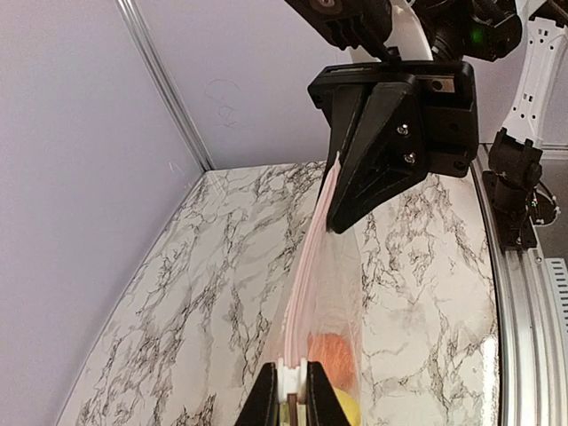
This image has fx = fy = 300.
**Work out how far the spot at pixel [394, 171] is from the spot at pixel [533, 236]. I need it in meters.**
0.412

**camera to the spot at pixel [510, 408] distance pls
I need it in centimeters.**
24.1

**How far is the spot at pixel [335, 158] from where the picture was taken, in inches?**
5.7

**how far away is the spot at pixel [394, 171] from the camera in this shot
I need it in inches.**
6.7

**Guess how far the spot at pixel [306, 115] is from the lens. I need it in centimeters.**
68.5

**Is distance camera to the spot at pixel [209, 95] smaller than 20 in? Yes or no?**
No.

